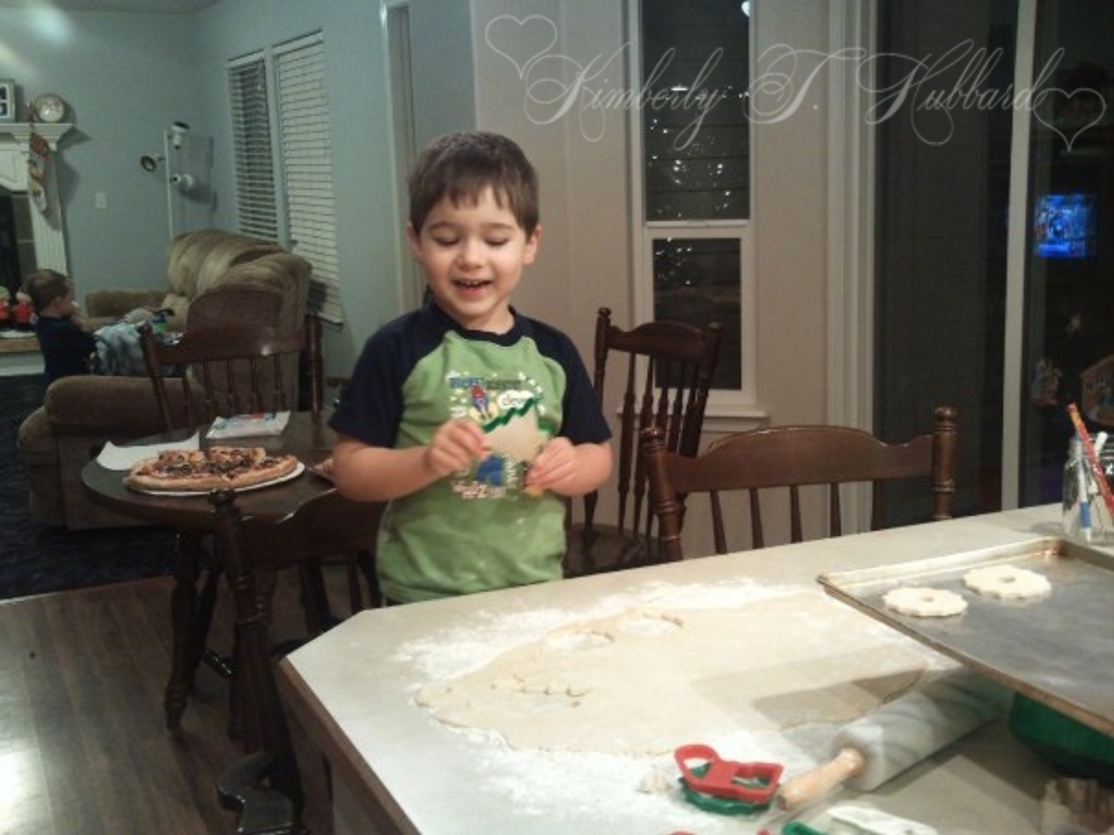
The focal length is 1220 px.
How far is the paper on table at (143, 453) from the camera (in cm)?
277.1
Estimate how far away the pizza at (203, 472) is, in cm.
251.2
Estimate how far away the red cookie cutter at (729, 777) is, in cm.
87.1
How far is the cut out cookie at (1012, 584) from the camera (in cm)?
103.4
